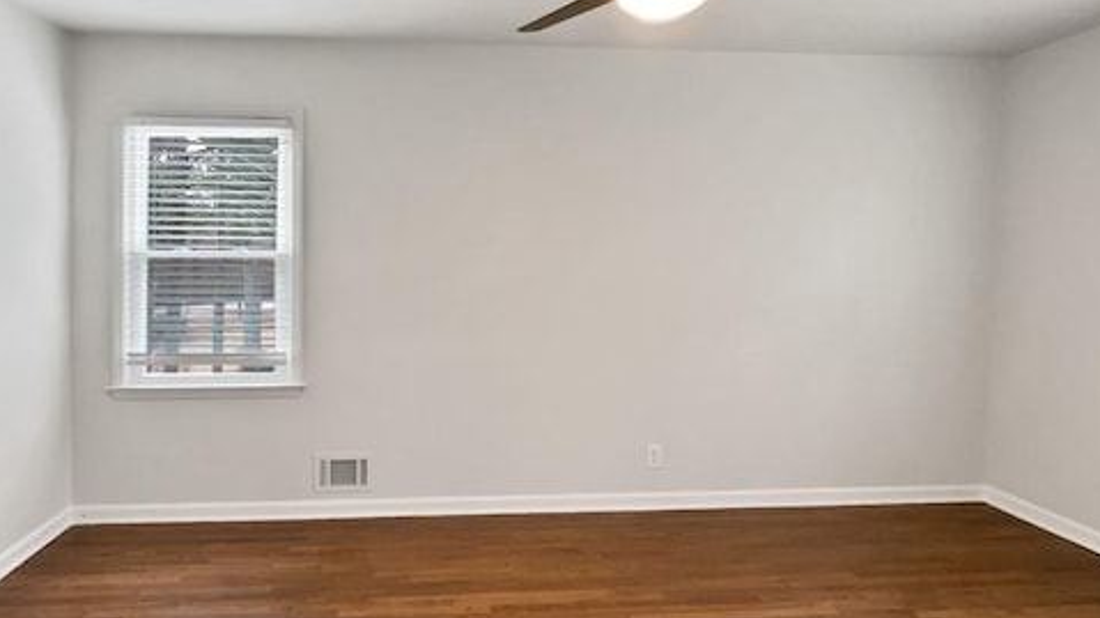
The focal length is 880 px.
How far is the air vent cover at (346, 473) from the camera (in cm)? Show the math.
Edges: (316, 473), (369, 472)
Real size ≈ 27.4 cm
Size in pixels = √((369 − 316)² + (473 − 472)²) = 53 px
Distance = focal length × real size / size in pixels = 880 × 27.4 / 53 = 454.9 cm
